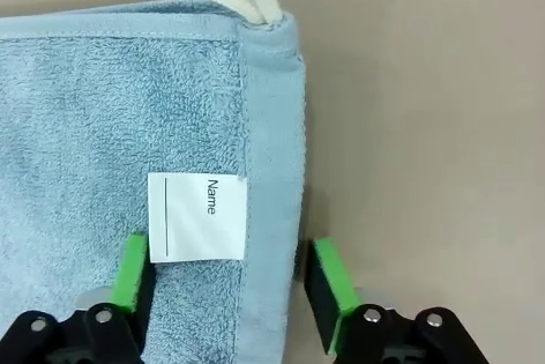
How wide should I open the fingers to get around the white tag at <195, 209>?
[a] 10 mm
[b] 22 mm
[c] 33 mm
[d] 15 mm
c
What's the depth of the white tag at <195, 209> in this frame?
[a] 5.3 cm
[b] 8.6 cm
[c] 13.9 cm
c
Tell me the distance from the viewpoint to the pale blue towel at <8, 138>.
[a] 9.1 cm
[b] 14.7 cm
b
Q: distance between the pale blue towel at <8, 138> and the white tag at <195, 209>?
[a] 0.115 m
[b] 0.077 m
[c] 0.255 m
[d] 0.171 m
b
